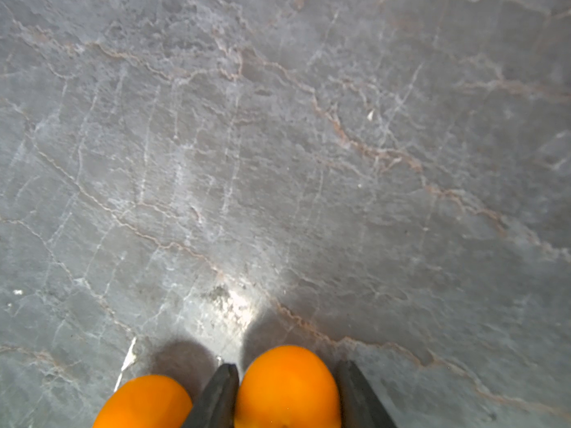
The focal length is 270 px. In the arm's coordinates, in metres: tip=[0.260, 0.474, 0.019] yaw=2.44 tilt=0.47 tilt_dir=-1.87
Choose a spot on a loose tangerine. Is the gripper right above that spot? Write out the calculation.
Loose tangerine: at (287, 408)
Where the gripper would land: (288, 376)
Offset right in the picture ~ 0.004 m
Offset up in the picture ~ 0.003 m
Picture right, in the arm's axes = (cos(yaw), sin(yaw)) = (cos(2.44), sin(2.44)) = (-0.764, 0.645)
Picture up, in the arm's axes = (-sin(yaw), cos(yaw)) = (-0.645, -0.764)
Move = offset right * picture right + offset up * picture up = 0.004 * (-0.764, 0.645) + 0.003 * (-0.645, -0.764) = (-0.005, 0.000) m
Target = tip + move = (0.260, 0.474) + (-0.005, 0.000) = (0.255, 0.474) m
Length of the move = sqrt((-0.005)**2 + 0.000**2) = 0.005 m
Lined up (within 0.02 m)? 0.005 < 0.02, so yes
